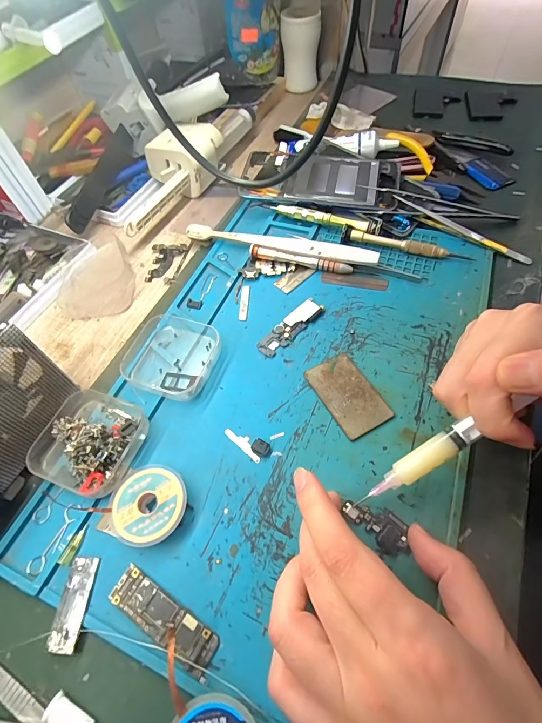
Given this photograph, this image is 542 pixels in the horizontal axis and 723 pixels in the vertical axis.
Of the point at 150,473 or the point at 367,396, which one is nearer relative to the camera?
the point at 150,473

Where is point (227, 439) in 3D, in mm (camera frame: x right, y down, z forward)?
(-30, 53, 242)

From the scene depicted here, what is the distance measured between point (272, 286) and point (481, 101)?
407mm

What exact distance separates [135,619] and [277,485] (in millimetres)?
102

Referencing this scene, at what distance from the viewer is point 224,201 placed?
394 millimetres

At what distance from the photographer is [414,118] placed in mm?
454

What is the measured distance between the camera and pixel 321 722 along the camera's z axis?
0.148 m

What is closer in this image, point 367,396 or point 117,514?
point 117,514

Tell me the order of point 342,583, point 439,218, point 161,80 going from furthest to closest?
1. point 161,80
2. point 439,218
3. point 342,583

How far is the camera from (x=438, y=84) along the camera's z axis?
19.12 inches

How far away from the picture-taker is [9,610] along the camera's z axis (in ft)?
0.660

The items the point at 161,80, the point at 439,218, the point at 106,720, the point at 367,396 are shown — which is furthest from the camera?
the point at 161,80

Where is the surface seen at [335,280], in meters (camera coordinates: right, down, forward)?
(0.057, -0.072, 0.313)

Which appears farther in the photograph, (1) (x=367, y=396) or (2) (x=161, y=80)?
(2) (x=161, y=80)

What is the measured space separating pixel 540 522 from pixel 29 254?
2.018 ft

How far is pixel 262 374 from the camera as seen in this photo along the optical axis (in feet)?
0.883

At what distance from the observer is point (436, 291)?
0.298 metres

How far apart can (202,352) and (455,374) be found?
17.6 cm

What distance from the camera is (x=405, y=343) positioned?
0.273 metres

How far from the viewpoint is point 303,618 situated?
16.0 cm

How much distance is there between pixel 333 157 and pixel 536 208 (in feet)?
0.669

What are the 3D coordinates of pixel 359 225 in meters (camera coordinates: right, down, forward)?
(0.083, -0.129, 0.334)

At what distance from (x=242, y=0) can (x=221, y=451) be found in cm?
52.7
